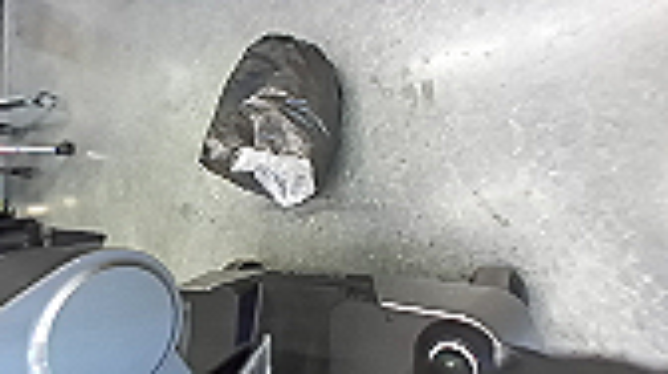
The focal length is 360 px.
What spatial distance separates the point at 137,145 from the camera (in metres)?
1.323

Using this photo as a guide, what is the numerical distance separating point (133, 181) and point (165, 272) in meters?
1.167

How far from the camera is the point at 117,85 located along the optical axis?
142.7 centimetres

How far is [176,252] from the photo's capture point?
45.69 inches

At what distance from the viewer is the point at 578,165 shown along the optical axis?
1.933ft

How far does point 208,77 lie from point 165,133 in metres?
0.272

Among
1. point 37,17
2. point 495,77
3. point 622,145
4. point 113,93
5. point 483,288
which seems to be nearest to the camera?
point 483,288

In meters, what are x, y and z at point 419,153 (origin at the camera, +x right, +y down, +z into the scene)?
(0.176, -0.069, 0.733)

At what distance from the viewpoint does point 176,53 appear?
3.988 feet

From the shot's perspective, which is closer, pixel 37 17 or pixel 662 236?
pixel 662 236

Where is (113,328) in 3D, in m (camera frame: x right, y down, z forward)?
(-0.171, 0.110, 0.278)

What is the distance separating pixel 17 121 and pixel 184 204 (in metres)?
1.649

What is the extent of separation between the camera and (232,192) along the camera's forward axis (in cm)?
102.5

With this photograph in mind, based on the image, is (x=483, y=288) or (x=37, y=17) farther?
(x=37, y=17)

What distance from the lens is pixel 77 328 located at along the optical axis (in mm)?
258

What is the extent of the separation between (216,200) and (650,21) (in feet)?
3.346

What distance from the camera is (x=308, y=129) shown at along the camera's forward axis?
2.300ft

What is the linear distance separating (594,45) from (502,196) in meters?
0.285

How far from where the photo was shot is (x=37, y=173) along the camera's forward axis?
6.061ft

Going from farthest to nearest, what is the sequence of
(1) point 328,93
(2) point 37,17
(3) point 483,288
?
(2) point 37,17, (1) point 328,93, (3) point 483,288

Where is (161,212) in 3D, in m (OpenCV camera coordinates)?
(-0.586, 0.089, 1.219)

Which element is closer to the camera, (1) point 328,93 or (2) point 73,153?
(1) point 328,93

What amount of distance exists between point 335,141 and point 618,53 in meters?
0.502
